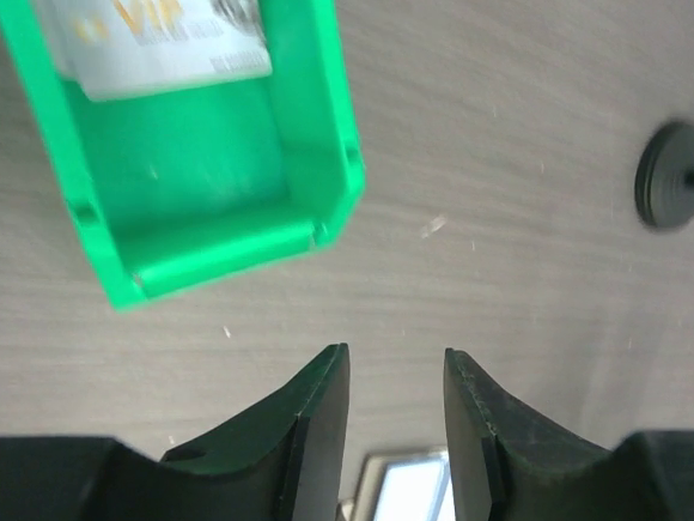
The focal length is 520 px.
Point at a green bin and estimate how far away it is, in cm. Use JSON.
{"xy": [211, 174], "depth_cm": 28.2}
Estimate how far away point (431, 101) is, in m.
0.347
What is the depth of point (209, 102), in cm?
27.2
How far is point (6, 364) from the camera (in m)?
0.255
